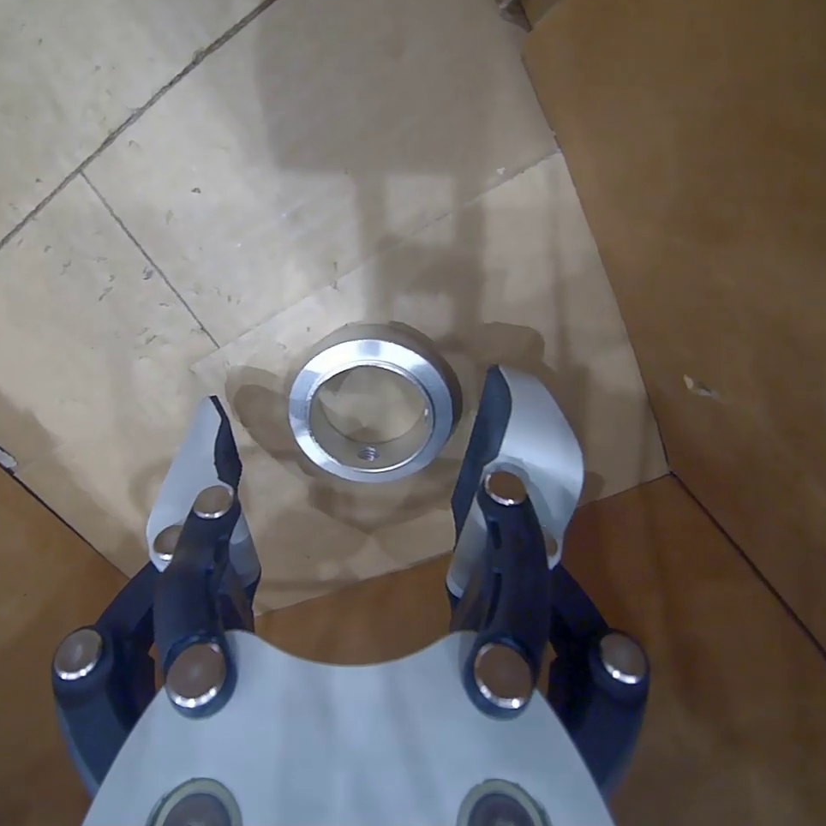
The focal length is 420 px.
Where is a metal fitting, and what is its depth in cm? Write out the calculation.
Location: (391, 347)
Edges: (289, 403), (460, 403)
Size in pixels = 460 - 289 = 171 px
True size: about 5.4 cm
Distance = focal length * true size / size in pixels = 420 * 5.4 / 171 = 13.3 cm
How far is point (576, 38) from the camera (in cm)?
7.1
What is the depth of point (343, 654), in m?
0.15
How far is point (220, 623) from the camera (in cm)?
6.5
